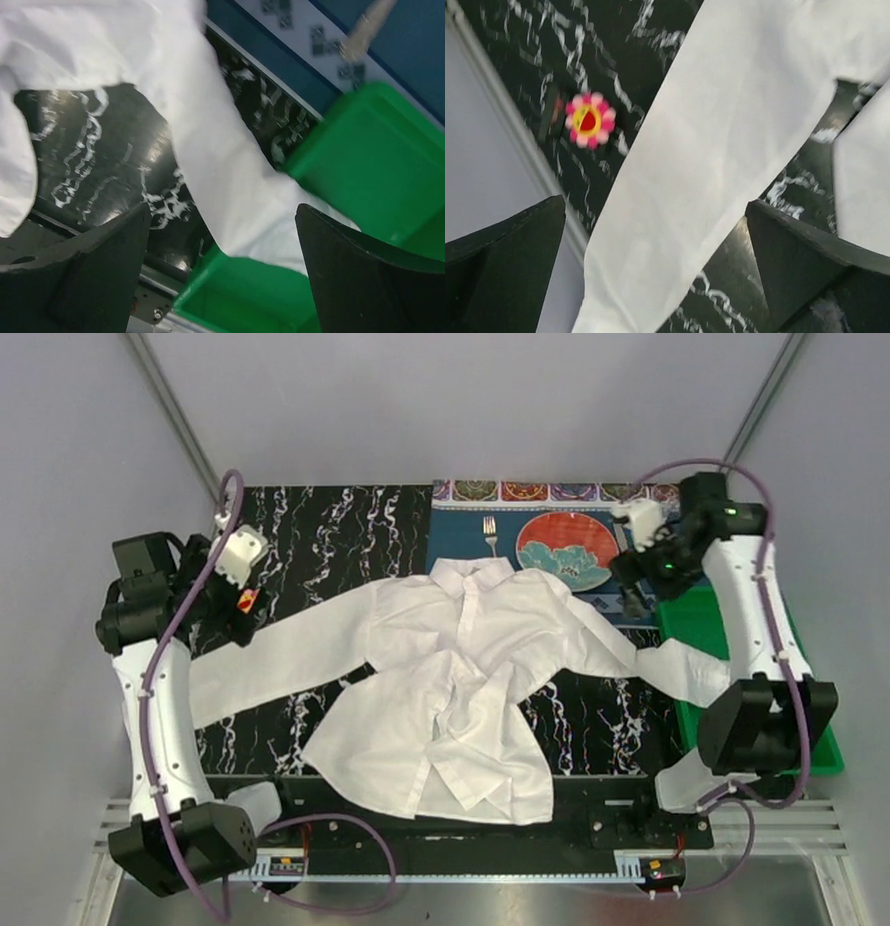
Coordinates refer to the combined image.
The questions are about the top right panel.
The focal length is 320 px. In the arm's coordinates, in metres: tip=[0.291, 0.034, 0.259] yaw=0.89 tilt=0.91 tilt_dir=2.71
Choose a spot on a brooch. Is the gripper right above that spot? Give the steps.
Brooch: at (589, 120)
Where the gripper would land: (719, 186)
Error right in the image ≈ -0.157 m
Error up in the image ≈ 0.079 m
Image right, in the arm's axes = (cos(yaw), sin(yaw)) = (cos(0.89), sin(0.89)) = (0.629, 0.777)
Image up, in the arm's axes = (-sin(yaw), cos(yaw)) = (-0.777, 0.629)
Move = error right × image right + error up × image up = -0.157 × (0.629, 0.777) + 0.079 × (-0.777, 0.629) = (-0.160, -0.072) m
New position = tip + move = (0.291, 0.034) + (-0.160, -0.072) = (0.131, -0.038) m
Distance to move = √((-0.160)² + (-0.072)²) = 0.175 m
Lined up (within 0.02 m)? 0.175 ≥ 0.02, so no
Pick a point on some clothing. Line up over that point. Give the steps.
Clothing: at (724, 131)
Where the gripper would land: (719, 186)
Error right in the image ≈ 0.005 m
Error up in the image ≈ 0.065 m
Image right, in the arm's axes = (cos(yaw), sin(yaw)) = (cos(0.89), sin(0.89)) = (0.629, 0.777)
Image up, in the arm's axes = (-sin(yaw), cos(yaw)) = (-0.777, 0.629)
Move = error right × image right + error up × image up = 0.005 × (0.629, 0.777) + 0.065 × (-0.777, 0.629) = (-0.047, 0.045) m
New position = tip + move = (0.291, 0.034) + (-0.047, 0.045) = (0.244, 0.079) m
Distance to move = √((-0.047)² + 0.045²) = 0.065 m
Lined up before moving (within 0.02 m)? 0.065 ≥ 0.02, so no
